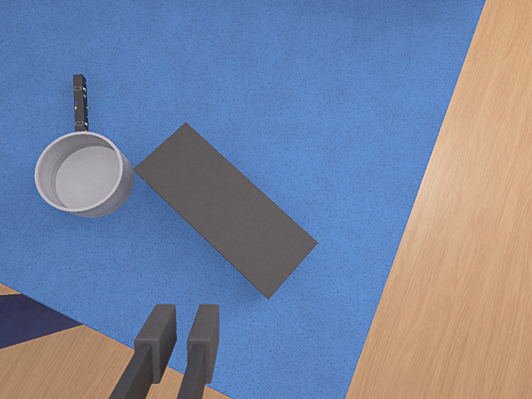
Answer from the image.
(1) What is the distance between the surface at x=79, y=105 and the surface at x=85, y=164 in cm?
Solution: 9 cm
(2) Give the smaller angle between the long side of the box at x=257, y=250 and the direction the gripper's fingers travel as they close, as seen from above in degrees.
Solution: 42°
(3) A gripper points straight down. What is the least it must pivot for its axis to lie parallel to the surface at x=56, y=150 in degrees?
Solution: 0°
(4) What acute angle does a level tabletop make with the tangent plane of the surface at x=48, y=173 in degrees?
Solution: 89°
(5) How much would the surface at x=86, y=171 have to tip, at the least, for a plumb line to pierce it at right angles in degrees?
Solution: 0°
